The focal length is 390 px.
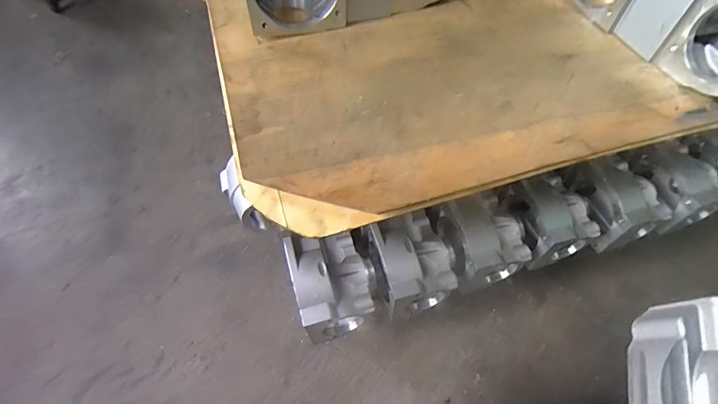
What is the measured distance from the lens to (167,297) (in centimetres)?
98.5

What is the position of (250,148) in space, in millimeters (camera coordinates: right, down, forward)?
(-164, -81, 585)

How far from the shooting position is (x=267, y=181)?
21.74 inches

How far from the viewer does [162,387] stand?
874mm

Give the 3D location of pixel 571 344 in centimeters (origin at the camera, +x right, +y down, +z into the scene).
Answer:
(50.0, 33.6, 91.0)

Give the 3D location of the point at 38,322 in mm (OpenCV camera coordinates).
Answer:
(-808, 305, 972)

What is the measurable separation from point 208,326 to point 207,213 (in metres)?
0.327

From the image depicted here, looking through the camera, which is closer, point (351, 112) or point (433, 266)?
point (351, 112)

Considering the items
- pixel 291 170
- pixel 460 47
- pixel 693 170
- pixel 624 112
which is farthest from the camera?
pixel 693 170

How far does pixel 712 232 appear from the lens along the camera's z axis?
1.060 metres

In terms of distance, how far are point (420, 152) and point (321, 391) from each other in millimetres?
593

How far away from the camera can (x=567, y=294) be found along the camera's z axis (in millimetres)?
982

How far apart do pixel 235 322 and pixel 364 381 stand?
1.118 feet

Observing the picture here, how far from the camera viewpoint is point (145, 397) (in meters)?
0.864

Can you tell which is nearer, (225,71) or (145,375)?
(225,71)

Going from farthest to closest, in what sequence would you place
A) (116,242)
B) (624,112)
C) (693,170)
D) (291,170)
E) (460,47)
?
(116,242), (693,170), (460,47), (624,112), (291,170)

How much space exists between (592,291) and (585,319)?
3.30 inches

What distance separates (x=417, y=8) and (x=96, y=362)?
3.516 ft

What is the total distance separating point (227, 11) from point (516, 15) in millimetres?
578

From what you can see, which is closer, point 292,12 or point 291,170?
point 291,170

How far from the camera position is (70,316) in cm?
98.4

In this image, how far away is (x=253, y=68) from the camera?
2.257 ft

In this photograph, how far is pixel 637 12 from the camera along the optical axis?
703mm
